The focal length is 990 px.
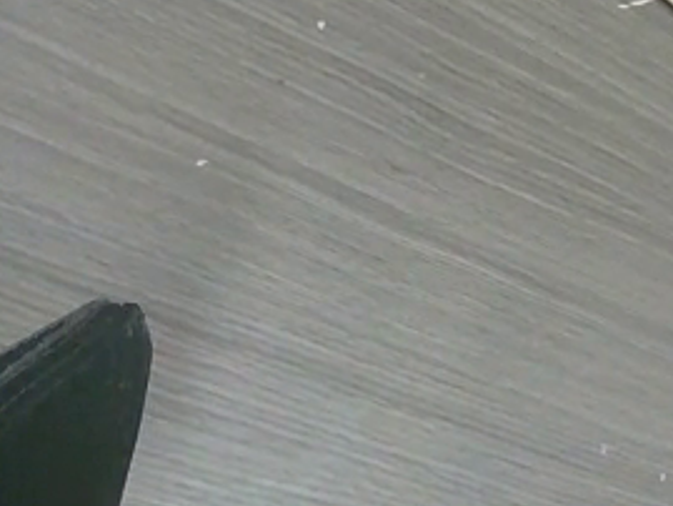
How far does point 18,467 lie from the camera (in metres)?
0.11

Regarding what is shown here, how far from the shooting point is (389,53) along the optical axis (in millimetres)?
385

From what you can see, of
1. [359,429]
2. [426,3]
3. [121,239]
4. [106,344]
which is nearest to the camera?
[106,344]

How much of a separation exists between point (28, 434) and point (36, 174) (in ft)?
0.77

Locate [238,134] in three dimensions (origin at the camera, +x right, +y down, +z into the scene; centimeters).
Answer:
(-3.4, -4.3, 36.0)

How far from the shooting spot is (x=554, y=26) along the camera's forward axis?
41.6 cm

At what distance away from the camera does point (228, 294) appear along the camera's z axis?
13.89 inches

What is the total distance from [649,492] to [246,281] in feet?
0.65

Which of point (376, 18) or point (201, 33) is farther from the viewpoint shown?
point (376, 18)

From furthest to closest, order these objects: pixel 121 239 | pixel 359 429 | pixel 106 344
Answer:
pixel 359 429, pixel 121 239, pixel 106 344

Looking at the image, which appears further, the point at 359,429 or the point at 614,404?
the point at 614,404

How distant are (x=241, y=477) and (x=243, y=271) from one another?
7.1 centimetres

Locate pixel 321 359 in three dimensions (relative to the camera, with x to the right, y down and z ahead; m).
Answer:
(-0.005, 0.038, 0.363)

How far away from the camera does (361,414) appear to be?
1.205ft

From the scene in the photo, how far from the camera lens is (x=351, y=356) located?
0.37 m

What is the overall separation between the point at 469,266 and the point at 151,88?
0.14m

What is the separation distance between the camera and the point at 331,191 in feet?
1.22

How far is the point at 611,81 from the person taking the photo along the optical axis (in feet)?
1.40

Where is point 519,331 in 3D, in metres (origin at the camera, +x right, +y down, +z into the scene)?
(0.075, 0.032, 0.396)

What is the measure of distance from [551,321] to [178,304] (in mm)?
153

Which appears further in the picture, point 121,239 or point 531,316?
point 531,316

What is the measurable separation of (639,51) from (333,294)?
188 millimetres

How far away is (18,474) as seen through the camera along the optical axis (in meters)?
0.11
